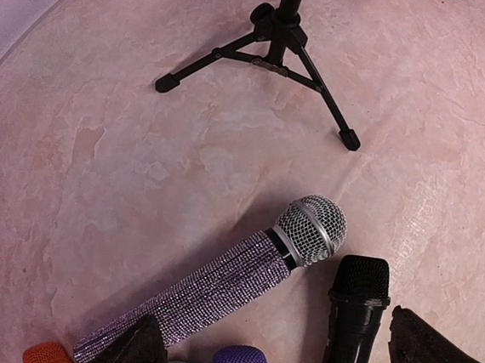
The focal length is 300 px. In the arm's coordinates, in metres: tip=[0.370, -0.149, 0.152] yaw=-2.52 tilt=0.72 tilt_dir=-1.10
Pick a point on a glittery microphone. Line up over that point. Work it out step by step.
Glittery microphone: at (307, 234)
Spot straight below the gripper: (256, 294)
Error right in the image ≈ 0.034 m
Error up in the image ≈ 0.041 m
Image right, in the arm's axes = (cos(yaw), sin(yaw)) = (cos(-2.52), sin(-2.52)) = (-0.813, -0.582)
Image up, in the arm's axes = (-sin(yaw), cos(yaw)) = (0.582, -0.813)
Move = error right × image right + error up × image up = 0.034 × (-0.813, -0.582) + 0.041 × (0.582, -0.813) = (-0.004, -0.053) m
New position = tip + move = (0.370, -0.149) + (-0.004, -0.053) = (0.366, -0.202) m
Distance to move = √((-0.004)² + (-0.053)²) = 0.053 m
Lined up before the move (within 0.02 m)? 0.053 ≥ 0.02, so no
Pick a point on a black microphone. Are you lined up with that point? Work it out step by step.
Black microphone: at (358, 293)
Spot straight below the gripper: (256, 294)
Error right in the image ≈ 0.072 m
Error up in the image ≈ -0.004 m
Image right, in the arm's axes = (cos(yaw), sin(yaw)) = (cos(-2.52), sin(-2.52)) = (-0.813, -0.582)
Image up, in the arm's axes = (-sin(yaw), cos(yaw)) = (0.582, -0.813)
Move = error right × image right + error up × image up = 0.072 × (-0.813, -0.582) + (-0.004) × (0.582, -0.813) = (-0.061, -0.039) m
New position = tip + move = (0.370, -0.149) + (-0.061, -0.039) = (0.309, -0.188) m
Distance to move = √((-0.061)² + (-0.039)²) = 0.072 m
Lined up (within 0.02 m)? 0.072 ≥ 0.02, so no
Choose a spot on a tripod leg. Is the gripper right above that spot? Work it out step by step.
Tripod leg: at (165, 83)
Spot straight below the gripper: (256, 294)
Error right in the image ≈ -0.080 m
Error up in the image ≈ 0.174 m
Image right, in the arm's axes = (cos(yaw), sin(yaw)) = (cos(-2.52), sin(-2.52)) = (-0.813, -0.582)
Image up, in the arm's axes = (-sin(yaw), cos(yaw)) = (0.582, -0.813)
Move = error right × image right + error up × image up = -0.080 × (-0.813, -0.582) + 0.174 × (0.582, -0.813) = (0.166, -0.095) m
New position = tip + move = (0.370, -0.149) + (0.166, -0.095) = (0.536, -0.244) m
Distance to move = √(0.166² + (-0.095)²) = 0.191 m
Lined up (within 0.02 m)? 0.191 ≥ 0.02, so no
